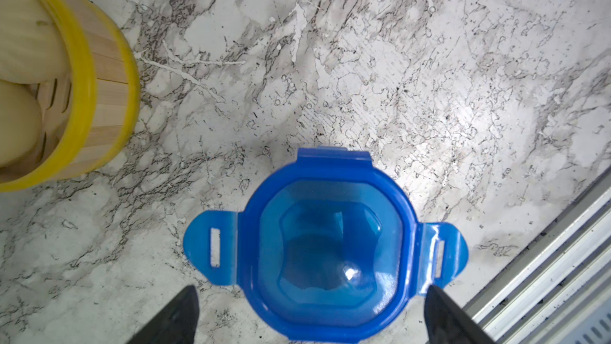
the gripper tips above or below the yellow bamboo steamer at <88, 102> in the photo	below
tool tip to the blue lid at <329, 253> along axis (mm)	20
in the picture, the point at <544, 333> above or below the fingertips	below
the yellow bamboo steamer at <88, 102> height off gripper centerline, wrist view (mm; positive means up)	+29
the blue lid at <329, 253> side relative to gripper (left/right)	right
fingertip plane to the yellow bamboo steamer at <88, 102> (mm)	124
